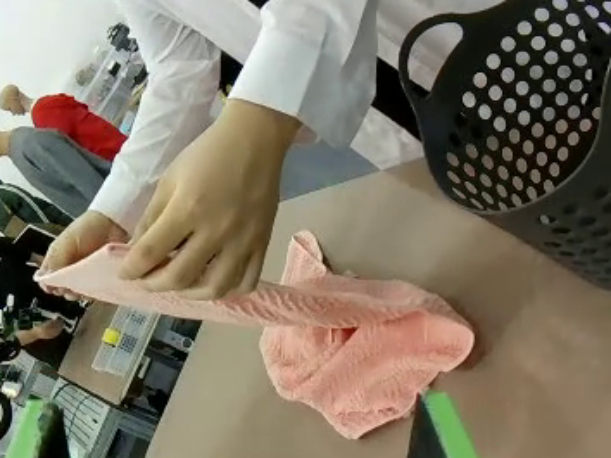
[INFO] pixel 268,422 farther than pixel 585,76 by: 13.5 inches.
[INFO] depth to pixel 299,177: 140.0 inches.
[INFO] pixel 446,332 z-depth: 26.2 inches.
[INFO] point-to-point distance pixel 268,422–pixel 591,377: 20.7 inches.
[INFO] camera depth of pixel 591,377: 20.4 inches.
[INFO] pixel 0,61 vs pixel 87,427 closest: Pixel 87,427.
